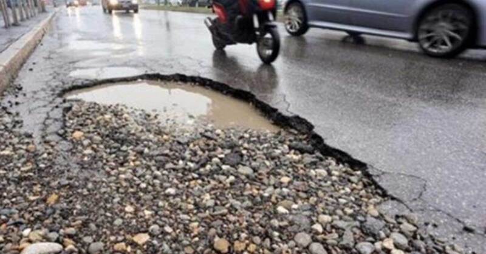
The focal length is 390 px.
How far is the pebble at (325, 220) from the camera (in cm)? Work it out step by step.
Edges: (317, 219), (331, 219)
Real span ≈ 7.9 cm
Span in the image = 331 − 317 = 14 px
Depth = focal length × real span ÷ span in the image = 390 × 7.9 ÷ 14 = 220.1 cm
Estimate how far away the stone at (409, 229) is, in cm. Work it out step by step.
Edges: (400, 224), (415, 231)
Real span ≈ 8.6 cm
Span in the image = √((415 − 400)² + (231 − 224)²) = 17 px
Depth = focal length × real span ÷ span in the image = 390 × 8.6 ÷ 17 = 197.3 cm
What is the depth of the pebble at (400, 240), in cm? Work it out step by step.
Edges: (392, 232), (406, 248)
Real span ≈ 10.6 cm
Span in the image = √((406 − 392)² + (248 − 232)²) = 21 px
Depth = focal length × real span ÷ span in the image = 390 × 10.6 ÷ 21 = 196.9 cm
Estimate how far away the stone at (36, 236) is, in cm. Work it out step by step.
Edges: (28, 236), (42, 236)
Real span ≈ 7.5 cm
Span in the image = 42 − 28 = 14 px
Depth = focal length × real span ÷ span in the image = 390 × 7.5 ÷ 14 = 208.9 cm
